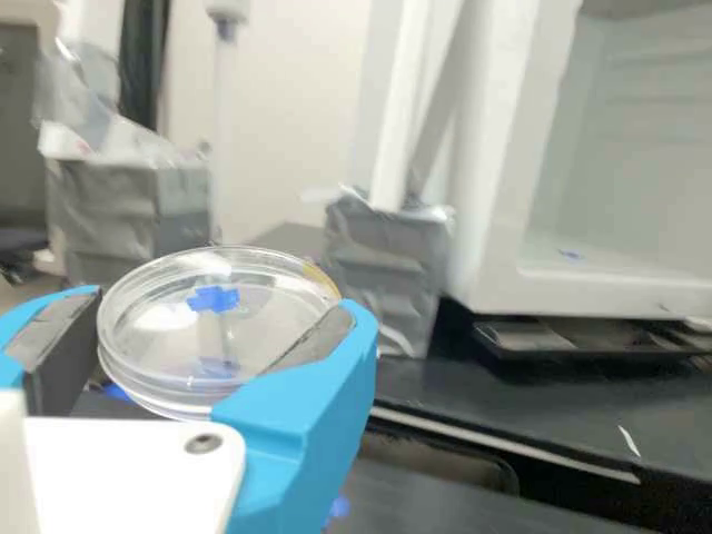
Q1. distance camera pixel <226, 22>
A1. roughly 36 cm

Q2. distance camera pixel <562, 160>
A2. roughly 67 cm

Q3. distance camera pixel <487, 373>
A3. roughly 37 cm

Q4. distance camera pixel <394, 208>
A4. roughly 35 cm

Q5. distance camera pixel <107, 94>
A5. roughly 41 cm

